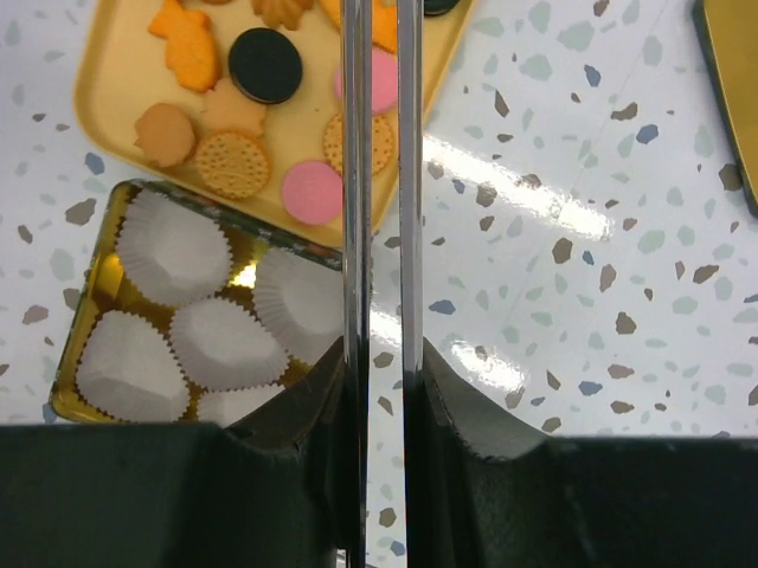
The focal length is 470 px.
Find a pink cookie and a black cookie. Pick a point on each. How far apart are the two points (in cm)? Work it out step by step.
Pink cookie: at (312, 186), depth ~ 32.1 cm
Black cookie: at (264, 59), depth ~ 29.2 cm
Gap in the image plane ~ 7.8 cm
Depth gap = 32.1 - 29.2 = 2.9 cm
Total distance = sqrt(gap in the image plane**2 + depth gap**2) = sqrt(7.8**2 + 2.9**2) = 8.3 cm
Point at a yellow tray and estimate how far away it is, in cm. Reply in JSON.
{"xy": [124, 77], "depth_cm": 30.9}
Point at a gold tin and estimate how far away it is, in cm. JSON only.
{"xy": [107, 290], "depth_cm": 31.9}
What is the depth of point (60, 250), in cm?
33.7
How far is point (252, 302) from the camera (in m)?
0.318
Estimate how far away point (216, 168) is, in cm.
30.5
